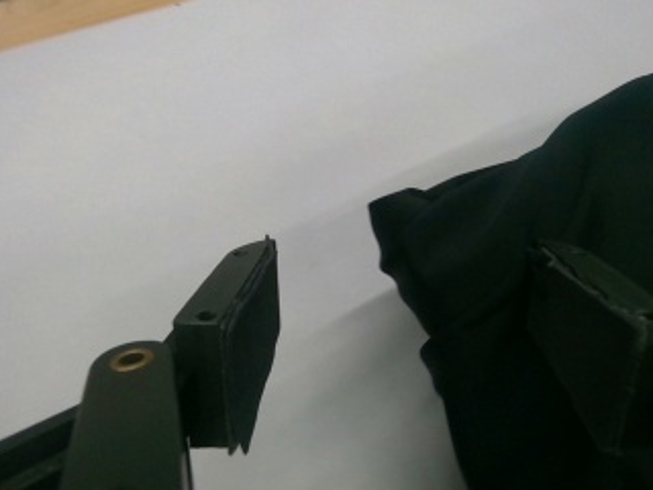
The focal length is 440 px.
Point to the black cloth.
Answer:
(641, 205)

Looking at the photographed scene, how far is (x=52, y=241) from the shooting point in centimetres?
18.3

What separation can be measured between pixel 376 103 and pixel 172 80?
4.18 inches

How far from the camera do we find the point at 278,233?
181 millimetres

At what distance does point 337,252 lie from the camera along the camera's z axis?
0.17m

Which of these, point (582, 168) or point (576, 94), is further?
point (576, 94)

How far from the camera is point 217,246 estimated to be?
17.9 centimetres

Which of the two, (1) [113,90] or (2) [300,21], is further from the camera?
(2) [300,21]

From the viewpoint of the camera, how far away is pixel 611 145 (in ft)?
0.34

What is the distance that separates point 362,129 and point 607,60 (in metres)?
0.15

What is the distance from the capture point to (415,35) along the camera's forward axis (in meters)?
0.25

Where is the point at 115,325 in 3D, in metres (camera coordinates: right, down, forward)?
(-0.075, 0.029, 0.162)

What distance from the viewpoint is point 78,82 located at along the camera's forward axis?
23.5 centimetres

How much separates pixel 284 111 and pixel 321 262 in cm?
8.8

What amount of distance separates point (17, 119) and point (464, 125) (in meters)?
0.21

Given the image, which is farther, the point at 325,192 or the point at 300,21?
the point at 300,21

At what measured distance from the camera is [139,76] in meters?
0.24

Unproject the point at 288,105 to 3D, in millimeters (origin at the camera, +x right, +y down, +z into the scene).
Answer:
(-18, -69, 221)
